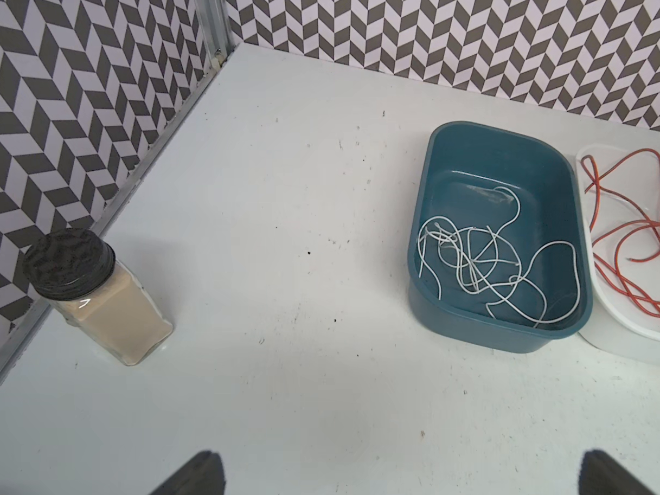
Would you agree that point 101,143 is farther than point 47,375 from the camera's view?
Yes

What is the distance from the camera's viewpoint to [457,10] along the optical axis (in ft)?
1.782

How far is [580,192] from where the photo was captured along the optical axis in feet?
1.155

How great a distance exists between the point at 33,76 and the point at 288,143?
25.3 centimetres

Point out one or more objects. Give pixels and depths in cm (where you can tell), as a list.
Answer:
- jar [102,295]: 28.0 cm
- white cable [480,256]

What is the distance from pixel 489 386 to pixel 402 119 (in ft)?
1.269

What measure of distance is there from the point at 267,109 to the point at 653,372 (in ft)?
1.817

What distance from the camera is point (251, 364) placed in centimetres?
32.9

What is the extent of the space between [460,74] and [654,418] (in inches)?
21.05

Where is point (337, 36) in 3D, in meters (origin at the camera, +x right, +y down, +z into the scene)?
(0.018, -0.329, 0.615)

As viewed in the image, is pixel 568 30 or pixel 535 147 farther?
pixel 568 30

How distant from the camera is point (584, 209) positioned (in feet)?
1.109

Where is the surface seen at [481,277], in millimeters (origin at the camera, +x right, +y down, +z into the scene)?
(168, 31, 377)

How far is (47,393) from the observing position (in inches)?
12.57

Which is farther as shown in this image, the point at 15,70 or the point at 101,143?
the point at 101,143

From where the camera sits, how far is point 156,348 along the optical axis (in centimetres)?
34.1

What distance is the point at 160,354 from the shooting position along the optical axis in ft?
1.111

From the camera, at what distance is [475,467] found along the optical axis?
10.93 inches
